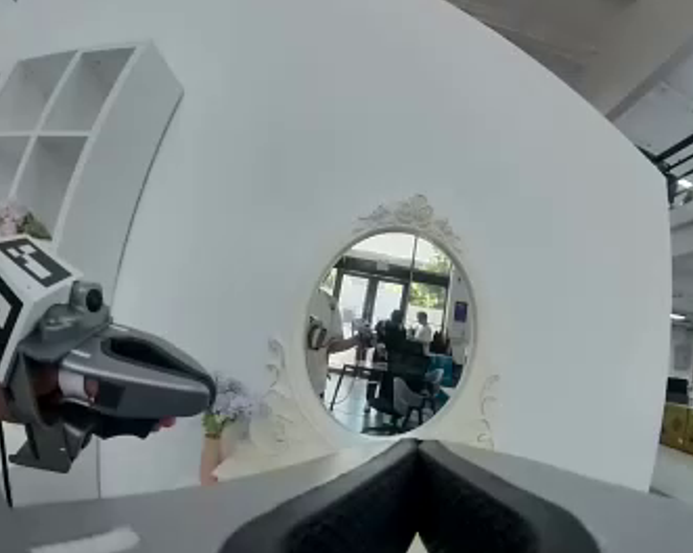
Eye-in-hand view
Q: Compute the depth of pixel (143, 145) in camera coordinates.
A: ~0.894 m
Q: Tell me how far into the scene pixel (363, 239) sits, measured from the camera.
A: ~0.868 m
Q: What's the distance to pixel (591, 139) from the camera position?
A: ~0.866 m
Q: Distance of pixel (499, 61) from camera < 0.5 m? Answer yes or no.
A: No
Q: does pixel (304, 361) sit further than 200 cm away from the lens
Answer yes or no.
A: No
